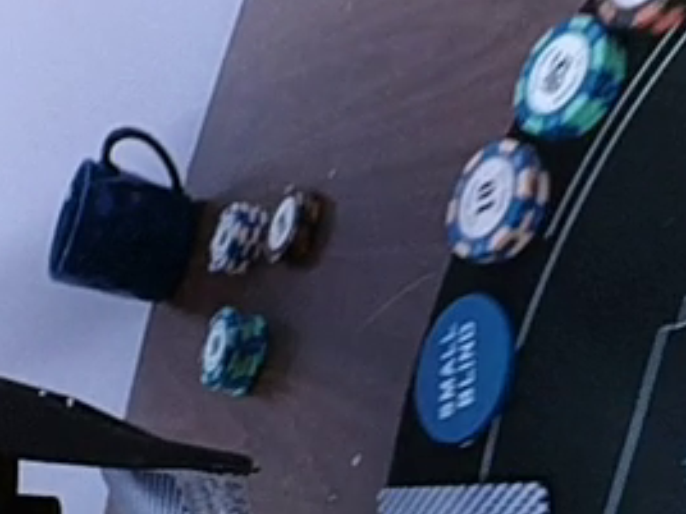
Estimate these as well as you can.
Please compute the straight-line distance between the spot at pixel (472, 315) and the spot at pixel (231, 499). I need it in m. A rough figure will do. I get 0.10 meters.
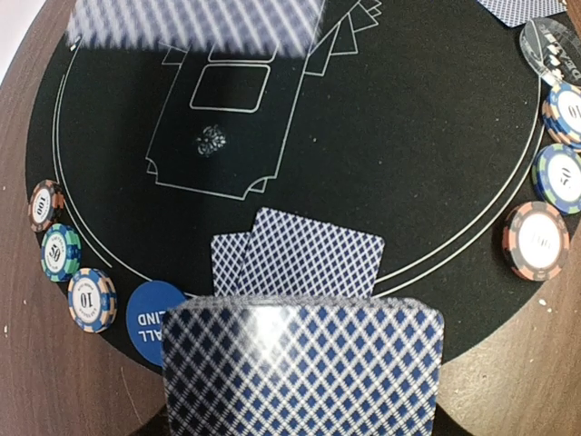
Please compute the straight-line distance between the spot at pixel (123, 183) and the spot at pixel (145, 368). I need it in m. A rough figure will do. I get 0.12 meters.
